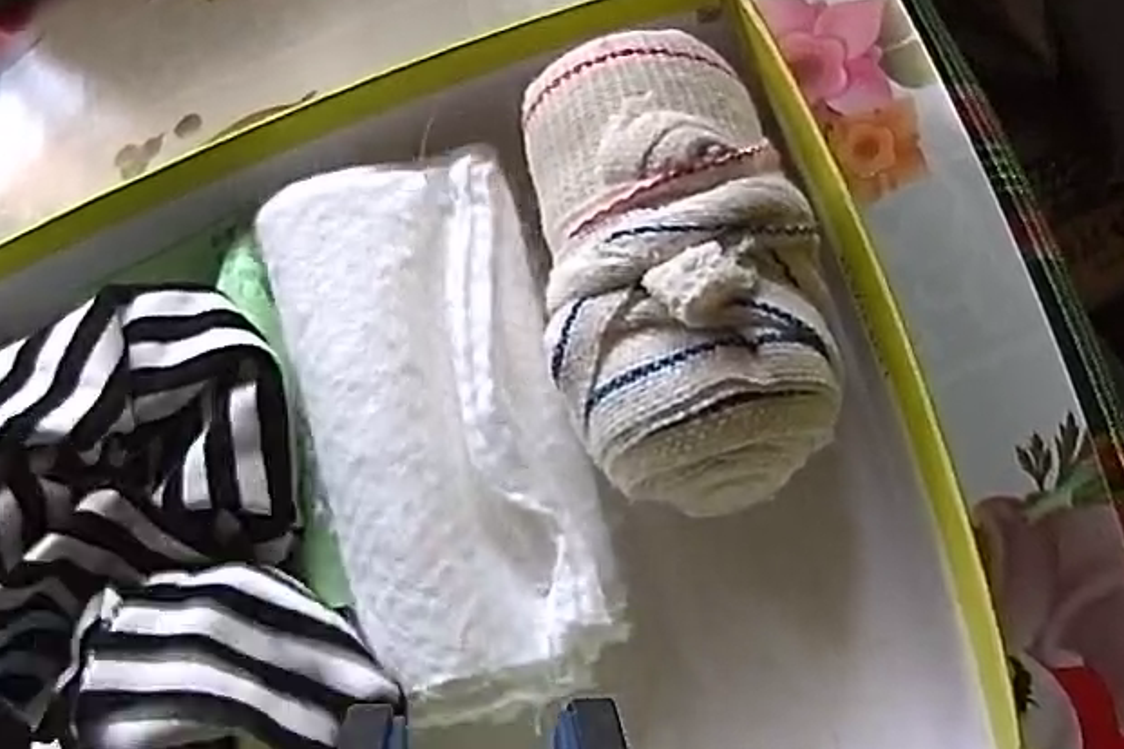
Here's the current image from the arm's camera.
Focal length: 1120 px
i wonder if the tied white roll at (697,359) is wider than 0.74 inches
yes

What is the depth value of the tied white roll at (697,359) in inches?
6.3 inches

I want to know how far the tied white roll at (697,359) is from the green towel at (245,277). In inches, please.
3.7 inches

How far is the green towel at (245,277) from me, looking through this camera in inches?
8.4 inches

